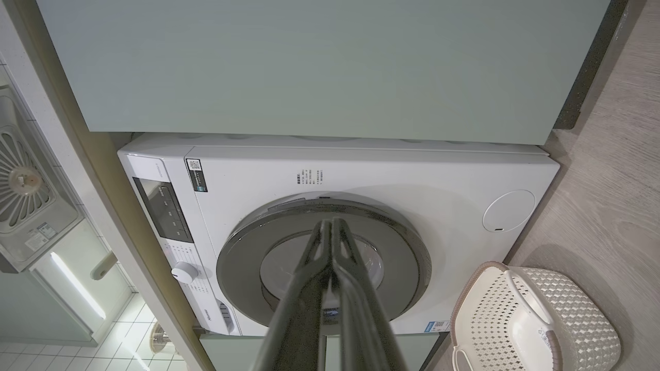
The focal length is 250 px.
Operator: Estimate the distance from the camera to point (444, 147). Answer in a sentence.
Robot: The distance from the camera to point (444, 147) comes out to 18.3 inches.
Operator: Tell me the distance between point (384, 93) and point (444, 147). Answer in a sentence.
Robot: The distance from point (384, 93) to point (444, 147) is 6.6 inches.
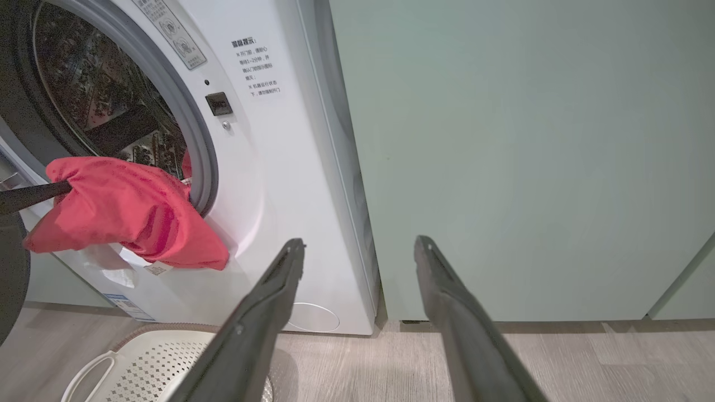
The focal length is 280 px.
Operator: Estimate the distance from the camera to point (161, 378). Answer in a sentence.
Robot: The distance from the camera to point (161, 378) comes out to 20.7 inches.
Operator: Tell me the distance between point (438, 358) and point (487, 175). Answer in a sentence.
Robot: The distance from point (438, 358) to point (487, 175) is 15.2 inches.
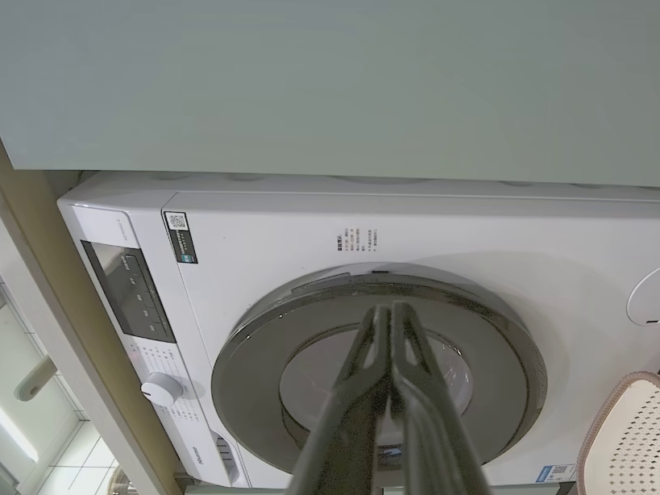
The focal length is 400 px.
Operator: Estimate the distance from the camera to point (100, 299). Answer in a sentence.
Robot: The distance from the camera to point (100, 299) comes out to 23.6 inches.
Operator: Tell me the distance between point (584, 222) and point (557, 67). Answer in a sentence.
Robot: The distance from point (584, 222) to point (557, 67) is 7.1 inches.
